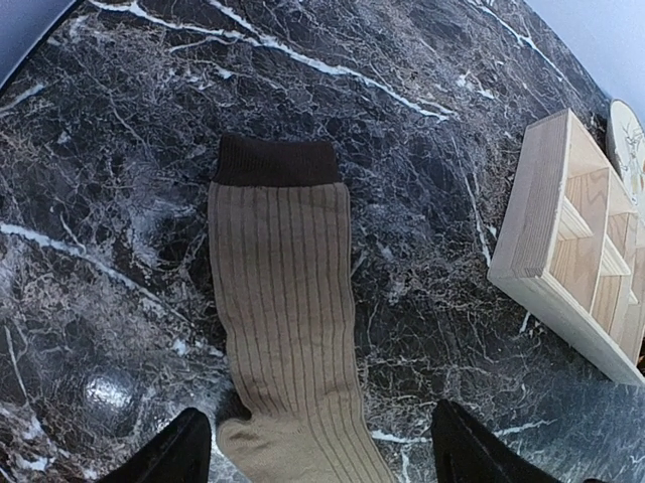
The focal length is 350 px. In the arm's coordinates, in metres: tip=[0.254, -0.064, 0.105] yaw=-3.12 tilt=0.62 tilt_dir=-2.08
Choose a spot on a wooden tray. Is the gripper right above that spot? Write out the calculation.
Wooden tray: pixel (569, 252)
Where the gripper would land: (262, 360)
Error right in the image ~ 0.264 m
Error up in the image ~ 0.058 m
Image right, in the arm's axes = (cos(yaw), sin(yaw)) = (cos(-3.12), sin(-3.12)) = (-1.000, -0.022)
Image up, in the arm's axes = (-sin(yaw), cos(yaw)) = (0.022, -1.000)
Move = error right * image right + error up * image up = 0.264 * (-1.000, -0.022) + 0.058 * (0.022, -1.000) = (-0.263, -0.064) m
New position = tip + move = (0.254, -0.064) + (-0.263, -0.064) = (-0.009, -0.128) m
Distance to move = sqrt((-0.263)**2 + (-0.064)**2) = 0.271 m
Lined up (within 0.02 m)? 0.271 >= 0.02, so no
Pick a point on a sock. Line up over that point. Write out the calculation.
Sock: pixel (278, 198)
Where the gripper would land: (262, 360)
Error right in the image ~ 0.009 m
Error up in the image ~ 0.089 m
Image right, in the arm's axes = (cos(yaw), sin(yaw)) = (cos(-3.12), sin(-3.12)) = (-1.000, -0.022)
Image up, in the arm's axes = (-sin(yaw), cos(yaw)) = (0.022, -1.000)
Move = error right * image right + error up * image up = 0.009 * (-1.000, -0.022) + 0.089 * (0.022, -1.000) = (-0.007, -0.089) m
New position = tip + move = (0.254, -0.064) + (-0.007, -0.089) = (0.247, -0.153) m
Distance to move = sqrt((-0.007)**2 + (-0.089)**2) = 0.089 m
Already lined up (within 0.02 m)? 0.089 >= 0.02, so no
